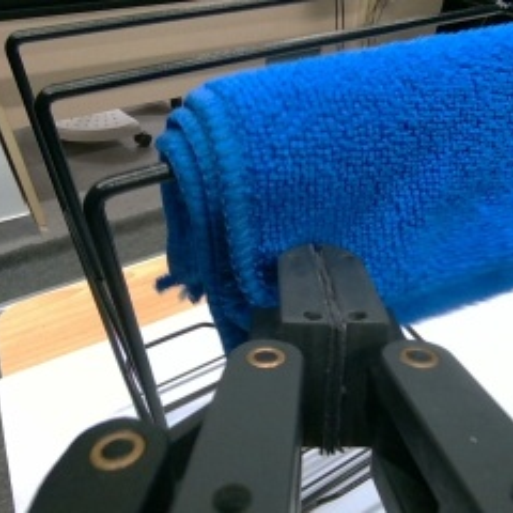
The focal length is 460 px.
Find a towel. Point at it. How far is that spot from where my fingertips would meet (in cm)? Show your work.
Where the fingertips would meet: at (309, 283), depth ≈ 11.2 cm
Towel: at (460, 154), depth ≈ 12.2 cm
Forward = object depth − fingertip depth = 12.2 − 11.2 = 1.0 cm
Right of the fingertips ≈ 4.1 cm
Down from the fingertips ≈ -3.3 cm
Total distance = √(forward² + right² + down²) = √(1.0² + 4.1² + (-3.3)²) = 5.4 cm
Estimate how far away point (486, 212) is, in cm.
11.3
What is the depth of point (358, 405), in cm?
8.0
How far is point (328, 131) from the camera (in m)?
0.096
